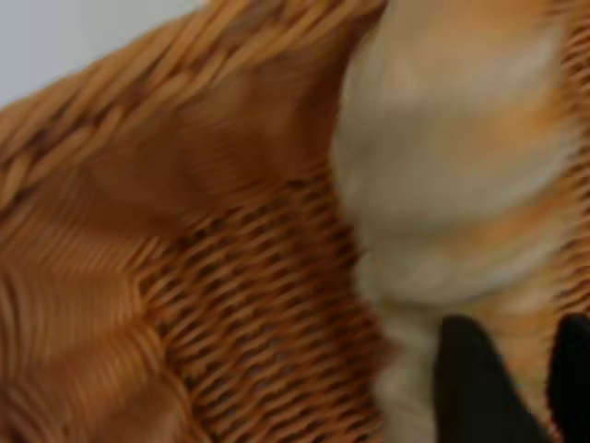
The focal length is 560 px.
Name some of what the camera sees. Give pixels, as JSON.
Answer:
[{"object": "wicker", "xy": [230, 305]}, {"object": "bread", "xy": [452, 157]}]

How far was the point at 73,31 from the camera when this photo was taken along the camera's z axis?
16.4 cm

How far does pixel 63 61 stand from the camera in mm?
163

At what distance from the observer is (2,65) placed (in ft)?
0.523

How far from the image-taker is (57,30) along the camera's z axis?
0.536 ft
